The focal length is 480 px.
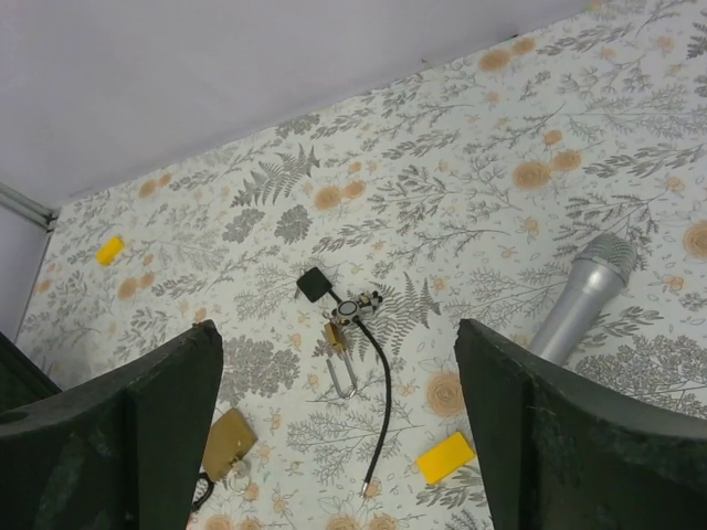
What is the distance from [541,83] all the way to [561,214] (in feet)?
0.642

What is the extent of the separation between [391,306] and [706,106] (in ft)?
1.280

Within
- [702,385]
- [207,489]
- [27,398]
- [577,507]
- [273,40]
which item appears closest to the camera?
[577,507]

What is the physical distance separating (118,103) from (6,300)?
45.7 cm

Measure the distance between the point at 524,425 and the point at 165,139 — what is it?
842 millimetres

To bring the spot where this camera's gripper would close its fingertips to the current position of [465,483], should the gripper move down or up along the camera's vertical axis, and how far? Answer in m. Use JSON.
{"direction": "down", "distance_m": 0.178}

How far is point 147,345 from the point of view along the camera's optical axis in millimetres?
674

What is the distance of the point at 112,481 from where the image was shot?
77mm

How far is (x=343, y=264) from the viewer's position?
600 mm

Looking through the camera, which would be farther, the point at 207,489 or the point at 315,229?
the point at 315,229

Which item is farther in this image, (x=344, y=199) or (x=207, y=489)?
(x=344, y=199)

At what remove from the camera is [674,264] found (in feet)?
1.467

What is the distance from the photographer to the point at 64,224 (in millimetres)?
912

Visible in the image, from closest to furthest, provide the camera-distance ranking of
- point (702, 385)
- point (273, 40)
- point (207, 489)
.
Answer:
1. point (702, 385)
2. point (207, 489)
3. point (273, 40)

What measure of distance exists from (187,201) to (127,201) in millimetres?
153

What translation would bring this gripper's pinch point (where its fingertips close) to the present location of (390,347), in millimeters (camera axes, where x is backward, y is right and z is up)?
(-375, 45, -70)

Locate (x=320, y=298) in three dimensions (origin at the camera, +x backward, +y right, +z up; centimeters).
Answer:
(-58.9, -4.1, -4.1)

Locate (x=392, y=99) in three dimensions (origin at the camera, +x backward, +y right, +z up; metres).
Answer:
(-0.697, 0.056, 0.240)

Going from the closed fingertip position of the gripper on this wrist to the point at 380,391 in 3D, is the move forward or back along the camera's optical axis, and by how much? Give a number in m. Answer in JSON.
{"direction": "forward", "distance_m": 0.356}

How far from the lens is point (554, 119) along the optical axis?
1.873 ft

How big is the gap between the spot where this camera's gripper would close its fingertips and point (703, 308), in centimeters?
41.4

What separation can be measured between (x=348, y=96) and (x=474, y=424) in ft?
2.243

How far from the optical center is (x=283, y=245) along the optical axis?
0.655m

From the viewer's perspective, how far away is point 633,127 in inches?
20.72

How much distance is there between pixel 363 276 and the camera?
578 millimetres

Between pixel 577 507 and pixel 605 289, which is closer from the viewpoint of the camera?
pixel 577 507

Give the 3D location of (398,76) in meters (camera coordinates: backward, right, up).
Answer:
(-0.715, 0.066, 0.281)
